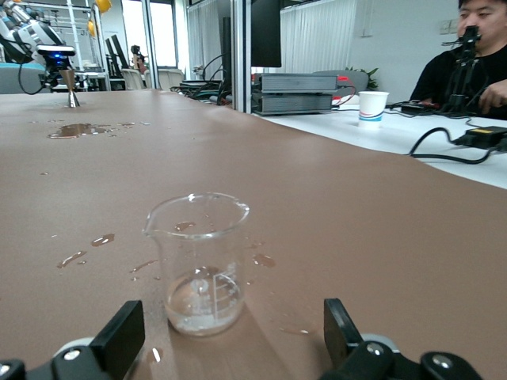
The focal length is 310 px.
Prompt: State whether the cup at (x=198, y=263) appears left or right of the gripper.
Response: left

